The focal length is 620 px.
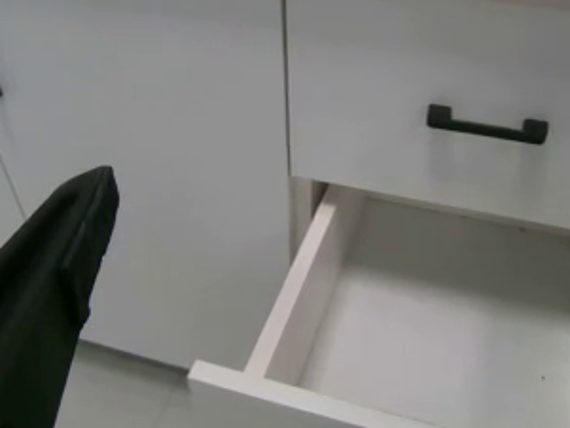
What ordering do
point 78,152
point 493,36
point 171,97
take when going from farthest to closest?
point 78,152, point 171,97, point 493,36

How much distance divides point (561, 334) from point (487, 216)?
18.6 cm

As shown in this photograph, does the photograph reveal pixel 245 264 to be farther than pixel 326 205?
Yes

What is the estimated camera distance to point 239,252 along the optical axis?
75.0 centimetres

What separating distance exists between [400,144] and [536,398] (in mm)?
311

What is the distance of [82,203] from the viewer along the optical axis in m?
0.12

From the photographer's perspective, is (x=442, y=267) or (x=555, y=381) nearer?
(x=555, y=381)

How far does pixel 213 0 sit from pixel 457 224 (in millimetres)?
443

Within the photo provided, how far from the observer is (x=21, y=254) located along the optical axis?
10.2cm

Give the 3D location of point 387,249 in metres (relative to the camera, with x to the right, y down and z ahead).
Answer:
(0.132, 0.046, 0.798)

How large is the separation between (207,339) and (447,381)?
0.36 metres

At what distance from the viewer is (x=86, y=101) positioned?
678 mm

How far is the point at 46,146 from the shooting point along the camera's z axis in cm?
74.3

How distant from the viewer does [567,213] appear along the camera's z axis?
57.6cm

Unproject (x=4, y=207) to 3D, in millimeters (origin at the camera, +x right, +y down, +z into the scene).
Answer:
(-370, -8, 841)

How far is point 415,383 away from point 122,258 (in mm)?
409

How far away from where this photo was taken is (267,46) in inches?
22.28

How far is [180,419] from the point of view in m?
0.99

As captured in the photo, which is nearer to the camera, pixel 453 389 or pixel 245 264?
pixel 453 389

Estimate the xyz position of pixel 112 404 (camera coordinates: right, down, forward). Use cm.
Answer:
(-27.8, 30.9, 101.4)

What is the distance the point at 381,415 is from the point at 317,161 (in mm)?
273

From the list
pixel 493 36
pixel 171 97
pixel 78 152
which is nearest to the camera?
pixel 493 36

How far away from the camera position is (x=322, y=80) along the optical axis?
571mm
